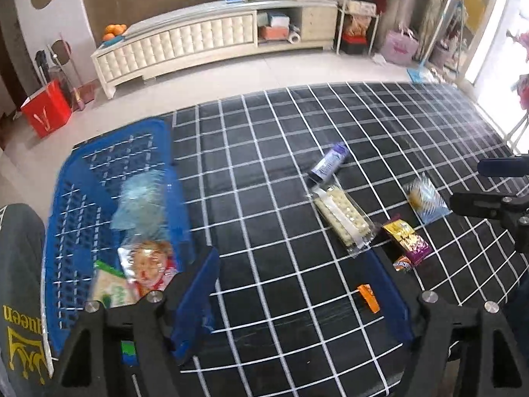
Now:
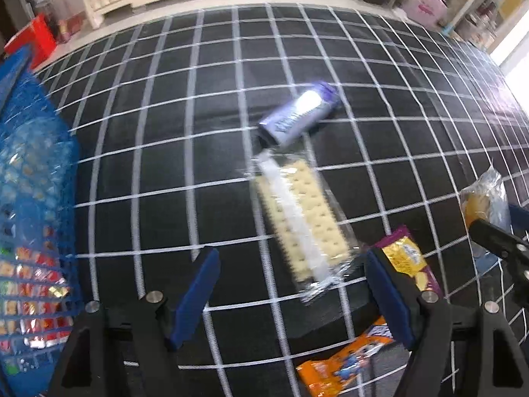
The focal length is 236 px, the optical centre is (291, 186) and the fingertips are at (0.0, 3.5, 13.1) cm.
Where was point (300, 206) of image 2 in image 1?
[340, 208]
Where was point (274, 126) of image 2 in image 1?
[319, 171]
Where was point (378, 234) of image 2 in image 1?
[384, 220]
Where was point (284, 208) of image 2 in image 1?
[332, 211]
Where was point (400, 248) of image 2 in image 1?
[397, 224]
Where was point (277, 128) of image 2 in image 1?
[321, 172]
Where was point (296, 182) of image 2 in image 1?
[335, 198]
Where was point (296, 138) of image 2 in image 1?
[330, 177]
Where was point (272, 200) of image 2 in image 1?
[326, 208]
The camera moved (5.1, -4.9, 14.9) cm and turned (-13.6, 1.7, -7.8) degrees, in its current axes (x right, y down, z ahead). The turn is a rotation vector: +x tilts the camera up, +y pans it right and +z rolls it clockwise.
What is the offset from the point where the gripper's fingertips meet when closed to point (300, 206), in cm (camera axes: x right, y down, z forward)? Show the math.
Match in image 1: (340, 208)
Lens distortion: small
Corrected for the turn = (340, 208) rotated by (13.6, -1.7, 7.8) degrees = (333, 158)
Disparity in y = 158 - 206 = -48 px
Pixels from centre = 158 - 186 = -28 px
Depth = (focal length * move down - pixels from centre * move ahead) / disparity = (236 * (-4.9) - (-28) * 14.9) / (-48) = (-1156.4 - (-417.2)) / (-48) = -739.2 / (-48) = 15.4 cm
Right of the camera = (x - centre x) * depth / focal length = (300 - 291) * 15.4 / 236 = 0.6 cm
Down from the camera = (y - centre y) * depth / focal length = (206 - 186) * 15.4 / 236 = 1.3 cm
Offset = (right, down, depth) - fingertips = (0.6, 1.3, 15.4) - (0.0, 3.5, 13.1) = (0.6, -2.2, 2.3) cm
If I closed now, would that point be between the fingertips? no
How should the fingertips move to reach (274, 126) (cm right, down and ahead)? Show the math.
Match in image 1: (319, 171)
Lens distortion: small
Corrected for the turn = (319, 171) rotated by (13.6, -1.7, 7.8) degrees = (319, 117)
Disparity in x = 319 - 274 = 45 px
Pixels from centre = 319 - 291 = 28 px
Depth = (focal length * move right - pixels from centre * move ahead) / disparity = (236 * 5.1 - 28 * 14.9) / 45 = (1203.6 - 417.2) / 45 = 786.4 / 45 = 17.5 cm
Right of the camera = (x - centre x) * depth / focal length = (274 - 291) * 17.5 / 236 = -1.3 cm
Down from the camera = (y - centre y) * depth / focal length = (126 - 186) * 17.5 / 236 = -4.4 cm
Offset = (right, down, depth) - fingertips = (-1.3, -4.4, 17.5) - (0.0, 3.5, 13.1) = (-1.3, -7.9, 4.4) cm
If I closed now, would that point be between the fingertips? no
